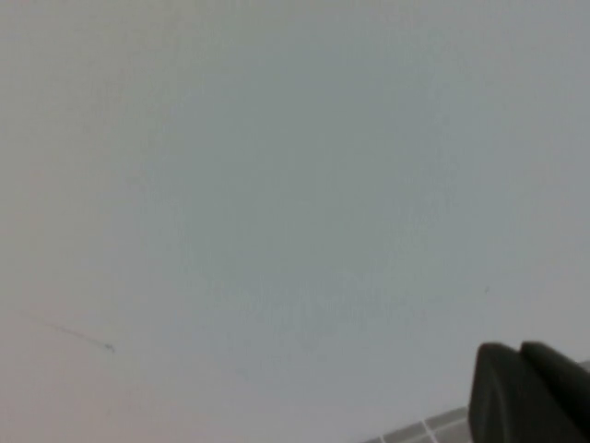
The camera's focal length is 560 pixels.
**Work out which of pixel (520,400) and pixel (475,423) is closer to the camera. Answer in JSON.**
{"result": "pixel (520,400)"}

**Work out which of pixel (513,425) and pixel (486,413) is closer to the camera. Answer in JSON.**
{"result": "pixel (513,425)"}

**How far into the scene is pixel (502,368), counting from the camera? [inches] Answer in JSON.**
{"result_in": 4.0}

